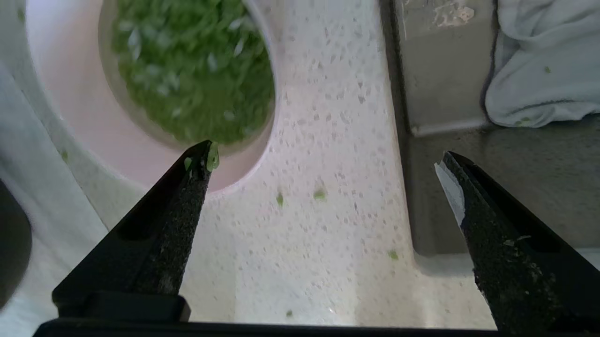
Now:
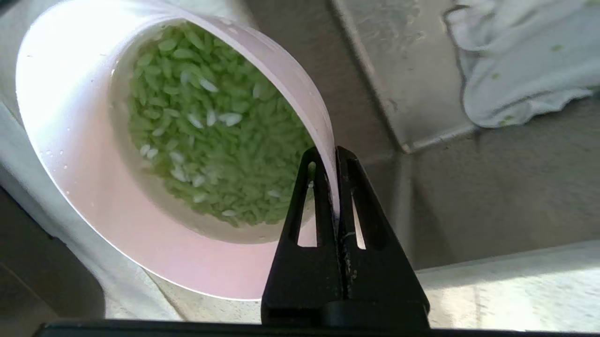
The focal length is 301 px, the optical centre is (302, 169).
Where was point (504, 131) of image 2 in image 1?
[516, 132]
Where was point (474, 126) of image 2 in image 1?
[488, 122]
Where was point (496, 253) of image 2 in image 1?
hidden
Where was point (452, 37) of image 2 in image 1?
[497, 22]
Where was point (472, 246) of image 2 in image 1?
hidden
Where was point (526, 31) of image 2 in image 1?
[578, 30]
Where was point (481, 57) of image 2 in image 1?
[520, 50]
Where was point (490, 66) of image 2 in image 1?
[526, 60]
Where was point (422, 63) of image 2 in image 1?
[457, 44]
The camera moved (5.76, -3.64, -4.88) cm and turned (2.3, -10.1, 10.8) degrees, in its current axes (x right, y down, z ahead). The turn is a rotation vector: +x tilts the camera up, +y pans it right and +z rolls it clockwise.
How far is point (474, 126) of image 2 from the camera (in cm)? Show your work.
Match in image 1: (488, 122)
Lens distortion: small
Corrected for the turn = (488, 122) rotated by (-2.3, 10.1, -10.8) degrees = (555, 85)
Parallax in x = 555 - 474 = 81 px
Pixels from centre = 555 - 302 = 253 px
Depth = (focal length · move right - pixels from centre · move ahead) / parallax = (301 · 5.76 - 253 · (-4.88)) / 81 = (1733.76 - (-1234.64)) / 81 = 2968.4 / 81 = 36.6 cm
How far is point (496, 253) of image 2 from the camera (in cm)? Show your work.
Match in image 1: hidden, so can't triangulate
Depth ≈ 23.4 cm
